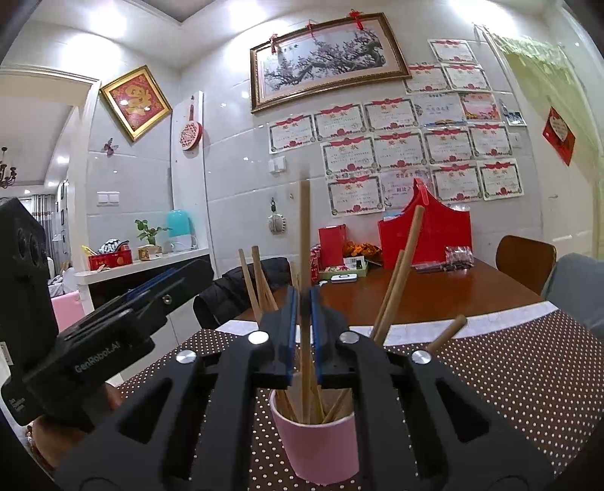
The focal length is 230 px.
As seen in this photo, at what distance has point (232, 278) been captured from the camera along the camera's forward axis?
832 millimetres

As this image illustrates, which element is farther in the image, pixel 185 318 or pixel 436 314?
pixel 185 318

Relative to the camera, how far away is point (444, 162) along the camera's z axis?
38.74 inches

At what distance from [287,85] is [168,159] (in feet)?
3.494

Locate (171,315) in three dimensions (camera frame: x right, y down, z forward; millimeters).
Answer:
(-742, 462, 1106)

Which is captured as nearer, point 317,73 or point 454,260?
point 454,260

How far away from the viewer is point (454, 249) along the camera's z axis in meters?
0.820

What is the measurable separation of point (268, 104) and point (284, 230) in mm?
778

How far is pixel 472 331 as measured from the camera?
33.0cm

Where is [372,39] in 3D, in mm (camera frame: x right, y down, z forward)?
(419, -1173, 1002)

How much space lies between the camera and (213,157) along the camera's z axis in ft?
4.790

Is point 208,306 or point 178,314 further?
point 178,314

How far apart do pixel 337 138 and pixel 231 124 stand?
0.735 metres

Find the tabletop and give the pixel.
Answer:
(510, 382)

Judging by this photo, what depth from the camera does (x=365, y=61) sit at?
104.4cm

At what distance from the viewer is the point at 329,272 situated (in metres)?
0.947

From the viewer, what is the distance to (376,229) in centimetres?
114.0

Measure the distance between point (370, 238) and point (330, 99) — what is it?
804 millimetres

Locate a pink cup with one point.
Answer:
(316, 442)
